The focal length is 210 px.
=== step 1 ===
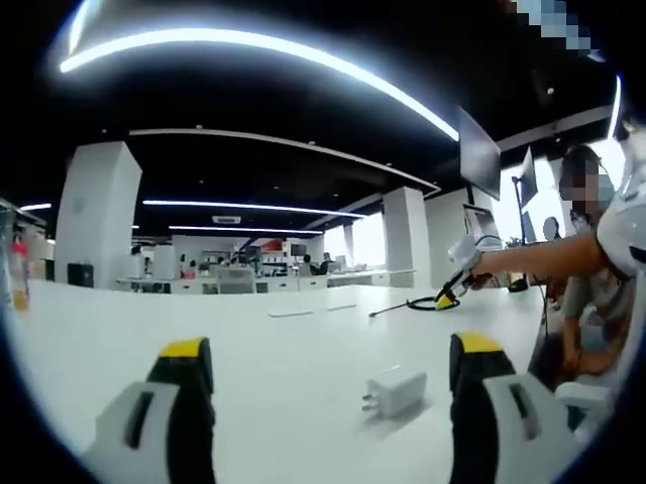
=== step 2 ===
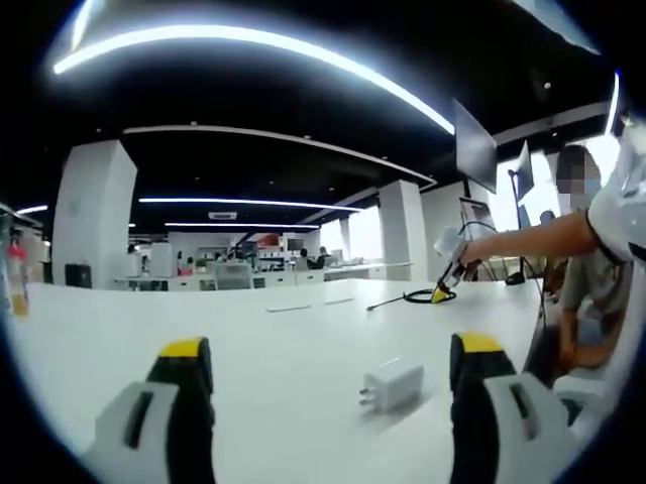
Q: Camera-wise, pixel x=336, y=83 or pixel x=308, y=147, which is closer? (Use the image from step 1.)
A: pixel x=336, y=83
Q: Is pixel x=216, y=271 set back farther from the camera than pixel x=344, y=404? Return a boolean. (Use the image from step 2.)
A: true
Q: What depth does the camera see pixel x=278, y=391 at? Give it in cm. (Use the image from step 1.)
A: approximately 19 cm
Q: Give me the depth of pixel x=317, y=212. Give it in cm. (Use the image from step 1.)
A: approximately 610 cm
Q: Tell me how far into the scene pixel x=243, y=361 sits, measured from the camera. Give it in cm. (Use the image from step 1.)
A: approximately 26 cm
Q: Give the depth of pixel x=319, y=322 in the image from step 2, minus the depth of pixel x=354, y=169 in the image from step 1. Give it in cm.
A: -362 cm
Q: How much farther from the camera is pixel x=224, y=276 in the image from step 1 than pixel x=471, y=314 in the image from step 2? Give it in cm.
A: 172 cm
